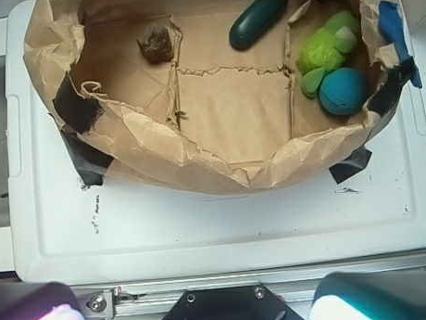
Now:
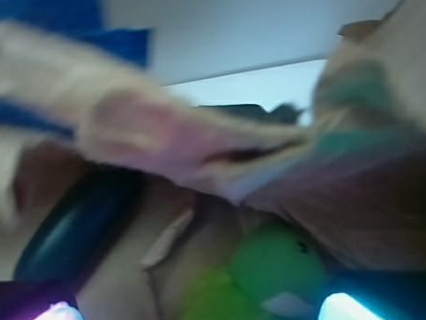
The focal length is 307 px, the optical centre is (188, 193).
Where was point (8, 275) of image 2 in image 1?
[222, 36]
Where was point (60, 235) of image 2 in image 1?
[255, 11]
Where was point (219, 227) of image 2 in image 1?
[317, 25]
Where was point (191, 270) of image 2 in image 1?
[303, 40]
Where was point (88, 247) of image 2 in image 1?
[264, 20]
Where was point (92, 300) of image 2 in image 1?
[258, 49]
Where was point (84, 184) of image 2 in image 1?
out of view
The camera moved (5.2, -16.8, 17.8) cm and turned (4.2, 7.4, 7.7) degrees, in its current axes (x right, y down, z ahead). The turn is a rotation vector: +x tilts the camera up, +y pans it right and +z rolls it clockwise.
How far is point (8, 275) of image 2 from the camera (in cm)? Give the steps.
In image 1: (222, 36)
Lens distortion: too large to triangulate
Depth by eye ≈ 12.8 cm
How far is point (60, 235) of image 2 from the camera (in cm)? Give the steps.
In image 1: (255, 11)
Lens distortion: too large to triangulate
Depth by eye ≈ 11.4 cm
